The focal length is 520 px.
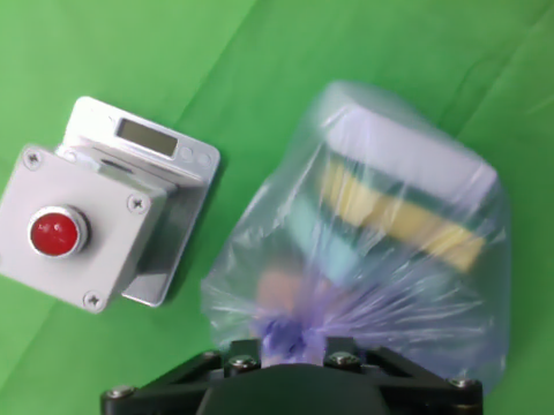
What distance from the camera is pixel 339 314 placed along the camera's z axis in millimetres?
298

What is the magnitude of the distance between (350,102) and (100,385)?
0.287 m

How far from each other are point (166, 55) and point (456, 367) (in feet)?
0.922

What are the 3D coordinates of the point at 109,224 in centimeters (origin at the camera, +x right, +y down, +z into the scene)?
(-9.2, 0.9, 29.0)

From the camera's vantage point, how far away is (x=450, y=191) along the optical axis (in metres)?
0.291

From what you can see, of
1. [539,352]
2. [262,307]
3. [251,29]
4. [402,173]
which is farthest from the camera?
[539,352]

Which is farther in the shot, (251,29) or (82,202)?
(251,29)

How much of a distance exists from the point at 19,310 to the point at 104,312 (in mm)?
63

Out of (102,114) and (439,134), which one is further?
(102,114)

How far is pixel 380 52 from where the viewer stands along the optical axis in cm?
37.4

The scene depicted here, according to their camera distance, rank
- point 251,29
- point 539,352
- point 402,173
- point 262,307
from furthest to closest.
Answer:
1. point 539,352
2. point 251,29
3. point 262,307
4. point 402,173

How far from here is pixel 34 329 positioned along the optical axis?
15.82 inches

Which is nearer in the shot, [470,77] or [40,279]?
[40,279]

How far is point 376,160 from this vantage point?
27.8cm

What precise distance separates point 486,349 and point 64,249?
235 millimetres

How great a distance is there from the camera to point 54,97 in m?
0.382

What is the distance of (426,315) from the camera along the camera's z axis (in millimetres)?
288

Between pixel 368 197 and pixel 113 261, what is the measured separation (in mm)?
144

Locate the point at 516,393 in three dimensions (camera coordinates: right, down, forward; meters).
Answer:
(0.189, 0.147, 0.407)

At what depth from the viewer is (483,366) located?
11.45 inches

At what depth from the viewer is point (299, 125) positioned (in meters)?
0.346

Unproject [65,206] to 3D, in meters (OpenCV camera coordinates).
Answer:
(-0.111, 0.000, 0.281)

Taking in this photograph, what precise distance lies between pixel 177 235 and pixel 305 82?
145 mm
